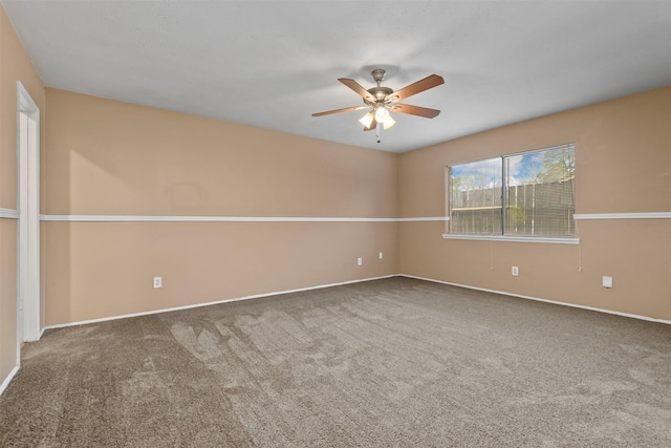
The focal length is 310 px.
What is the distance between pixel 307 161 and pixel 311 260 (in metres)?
1.58

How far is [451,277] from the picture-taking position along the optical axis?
519 cm

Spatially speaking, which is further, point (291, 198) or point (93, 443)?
point (291, 198)

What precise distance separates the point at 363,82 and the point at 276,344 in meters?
2.56

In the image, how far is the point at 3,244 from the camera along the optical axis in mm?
2031

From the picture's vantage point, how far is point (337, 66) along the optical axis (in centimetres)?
273

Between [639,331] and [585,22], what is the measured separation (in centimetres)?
277

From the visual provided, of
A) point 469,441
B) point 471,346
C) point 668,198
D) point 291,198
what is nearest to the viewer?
point 469,441

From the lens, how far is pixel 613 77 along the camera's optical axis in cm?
294

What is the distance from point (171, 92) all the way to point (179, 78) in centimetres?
41

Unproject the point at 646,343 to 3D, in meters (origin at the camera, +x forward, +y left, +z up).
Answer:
(2.66, -2.64, -1.01)

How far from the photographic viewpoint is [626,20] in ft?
6.93

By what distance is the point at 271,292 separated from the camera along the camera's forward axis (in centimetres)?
455

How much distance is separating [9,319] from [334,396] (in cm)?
226

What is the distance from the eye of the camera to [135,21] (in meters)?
2.14

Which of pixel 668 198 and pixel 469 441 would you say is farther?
pixel 668 198

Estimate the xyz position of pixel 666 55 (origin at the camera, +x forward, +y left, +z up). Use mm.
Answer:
(2568, -2711, 1384)

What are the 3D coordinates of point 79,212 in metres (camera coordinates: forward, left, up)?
(3.27, 2.67, 0.12)

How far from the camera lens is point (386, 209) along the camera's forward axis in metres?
5.96

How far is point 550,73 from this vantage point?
2871 millimetres

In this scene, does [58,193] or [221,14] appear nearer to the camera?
[221,14]

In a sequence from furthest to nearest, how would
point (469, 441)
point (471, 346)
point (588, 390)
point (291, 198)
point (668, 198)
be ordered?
1. point (291, 198)
2. point (668, 198)
3. point (471, 346)
4. point (588, 390)
5. point (469, 441)

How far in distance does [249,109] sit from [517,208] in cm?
384
